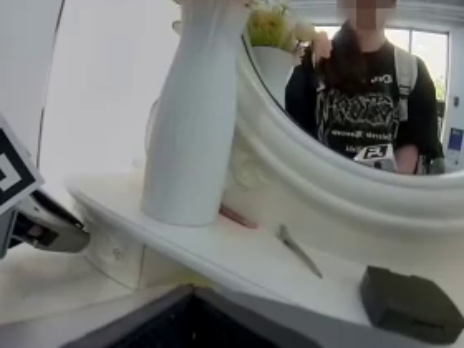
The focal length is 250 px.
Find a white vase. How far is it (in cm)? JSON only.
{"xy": [188, 156], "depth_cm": 23.7}
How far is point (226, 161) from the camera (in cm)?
26.2
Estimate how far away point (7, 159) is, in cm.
15.9
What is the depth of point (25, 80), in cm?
76.1
